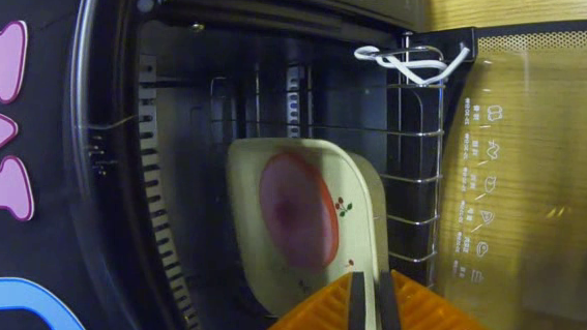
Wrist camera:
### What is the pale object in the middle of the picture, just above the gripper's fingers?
It is a cream-coloured dish decorated with small cherries.

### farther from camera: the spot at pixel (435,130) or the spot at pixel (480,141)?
spot at pixel (480,141)

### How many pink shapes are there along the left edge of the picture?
There are three pink shapes along the left edge.

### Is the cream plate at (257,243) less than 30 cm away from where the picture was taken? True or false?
true

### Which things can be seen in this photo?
In view are a black oven with an open glass door, a wire rack, a cream dish with a reddish-pink oval item on it, a wooden surface and orange gripper fingers.

